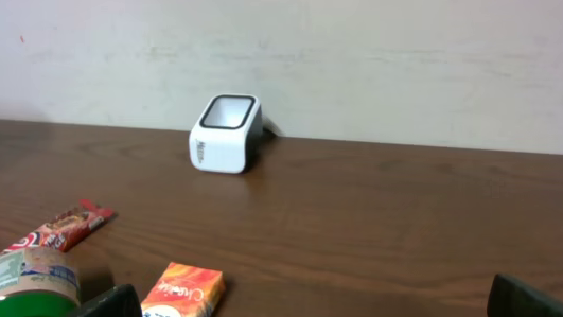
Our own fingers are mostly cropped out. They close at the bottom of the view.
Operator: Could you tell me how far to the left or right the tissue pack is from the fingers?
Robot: 0.101 m left
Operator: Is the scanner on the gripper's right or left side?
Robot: Left
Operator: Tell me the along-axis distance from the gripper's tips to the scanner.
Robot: 0.405 m
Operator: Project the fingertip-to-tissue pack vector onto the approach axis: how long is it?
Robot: 0.131 m
